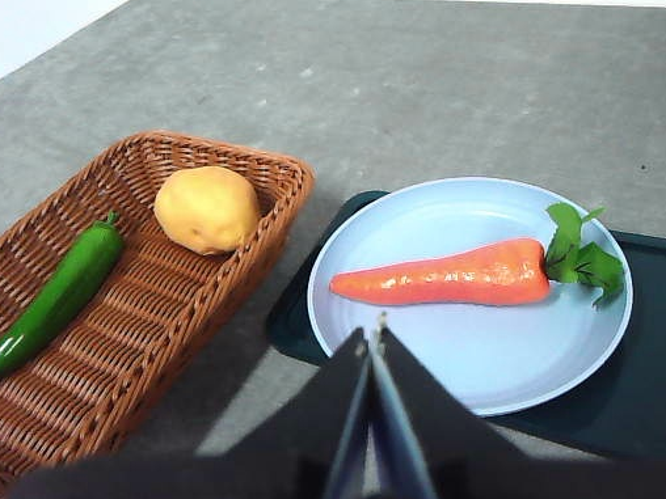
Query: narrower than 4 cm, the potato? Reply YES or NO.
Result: NO
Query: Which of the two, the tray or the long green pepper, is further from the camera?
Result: the long green pepper
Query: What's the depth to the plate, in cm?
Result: 35.4 cm
